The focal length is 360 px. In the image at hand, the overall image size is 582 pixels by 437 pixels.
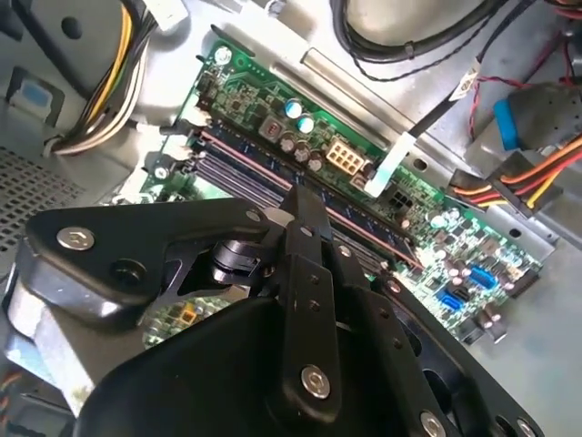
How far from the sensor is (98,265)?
0.067m

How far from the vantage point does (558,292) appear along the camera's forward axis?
220 millimetres

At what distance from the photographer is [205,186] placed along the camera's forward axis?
0.207 metres

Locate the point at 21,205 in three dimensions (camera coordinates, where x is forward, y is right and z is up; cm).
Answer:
(14.5, -11.0, 0.5)

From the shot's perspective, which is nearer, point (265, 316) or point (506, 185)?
point (265, 316)

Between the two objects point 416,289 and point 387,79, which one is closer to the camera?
point 387,79

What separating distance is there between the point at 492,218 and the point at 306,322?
0.647ft

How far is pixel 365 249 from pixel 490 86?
11.5 centimetres

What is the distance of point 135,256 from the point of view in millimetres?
74

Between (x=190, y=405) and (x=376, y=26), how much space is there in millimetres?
192

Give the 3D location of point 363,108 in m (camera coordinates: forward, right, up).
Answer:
(0.198, 0.040, 0.060)

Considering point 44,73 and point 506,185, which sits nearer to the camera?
point 506,185

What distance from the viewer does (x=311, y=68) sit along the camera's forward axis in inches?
7.49

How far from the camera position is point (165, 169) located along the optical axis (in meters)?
0.201

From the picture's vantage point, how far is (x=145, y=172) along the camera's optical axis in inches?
8.36

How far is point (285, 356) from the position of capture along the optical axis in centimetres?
6.4

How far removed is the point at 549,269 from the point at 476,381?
19.0 cm

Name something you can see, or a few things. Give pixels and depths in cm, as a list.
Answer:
- white power connector (346, 161): 19.3 cm
